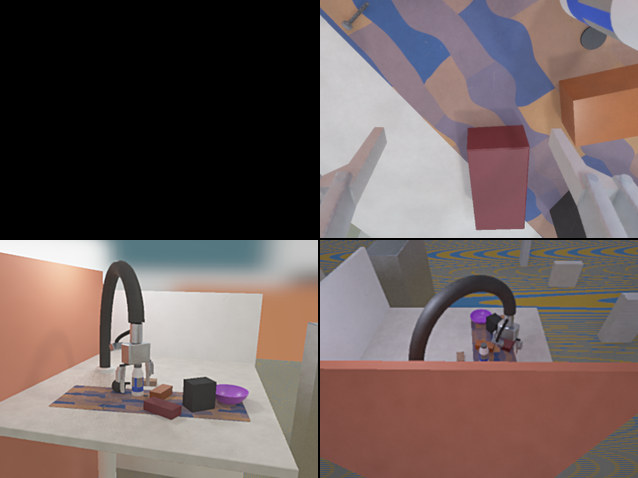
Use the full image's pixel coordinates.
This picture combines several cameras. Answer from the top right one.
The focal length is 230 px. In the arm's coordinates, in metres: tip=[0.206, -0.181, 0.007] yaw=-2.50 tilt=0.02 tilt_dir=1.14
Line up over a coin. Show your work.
Coin: pixel (592, 38)
Where the gripper would land: (469, 89)
Error right in the picture ≈ 0.091 m
Error up in the picture ≈ 0.045 m
Picture right, in the arm's axes = (cos(yaw), sin(yaw)) = (cos(-2.50), sin(-2.50)) = (-0.801, -0.598)
Picture up, in the arm's axes = (-sin(yaw), cos(yaw)) = (0.598, -0.801)
Move = error right × picture right + error up × picture up = 0.091 × (-0.801, -0.598) + 0.045 × (0.598, -0.801) = (-0.046, -0.090) m
New position = tip + move = (0.206, -0.181) + (-0.046, -0.090) = (0.160, -0.271) m
Length of the move = √((-0.046)² + (-0.090)²) = 0.101 m
Lined up before the move (within 0.02 m)? 0.101 ≥ 0.02, so no
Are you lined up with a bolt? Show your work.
Bolt: pixel (353, 19)
Where the gripper would land: (469, 89)
Error right in the picture ≈ -0.084 m
Error up in the picture ≈ 0.059 m
Picture right, in the arm's axes = (cos(yaw), sin(yaw)) = (cos(-2.50), sin(-2.50)) = (-0.801, -0.598)
Picture up, in the arm's axes = (-sin(yaw), cos(yaw)) = (0.598, -0.801)
Move = error right × picture right + error up × picture up = -0.084 × (-0.801, -0.598) + 0.059 × (0.598, -0.801) = (0.103, 0.003) m
New position = tip + move = (0.206, -0.181) + (0.103, 0.003) = (0.309, -0.178) m
Length of the move = √(0.103² + 0.003²) = 0.103 m
Lined up (within 0.02 m)? 0.103 ≥ 0.02, so no
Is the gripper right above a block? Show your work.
Block: pixel (498, 176)
Where the gripper would land: (469, 89)
Error right in the picture ≈ 0.026 m
Error up in the picture ≈ -0.068 m
Picture right, in the arm's axes = (cos(yaw), sin(yaw)) = (cos(-2.50), sin(-2.50)) = (-0.801, -0.598)
Picture up, in the arm's axes = (-sin(yaw), cos(yaw)) = (0.598, -0.801)
Move = error right × picture right + error up × picture up = 0.026 × (-0.801, -0.598) + (-0.068) × (0.598, -0.801) = (-0.061, 0.039) m
New position = tip + move = (0.206, -0.181) + (-0.061, 0.039) = (0.145, -0.142) m
Length of the move = √((-0.061)² + 0.039²) = 0.072 m
Lined up (within 0.02 m)? 0.072 ≥ 0.02, so no
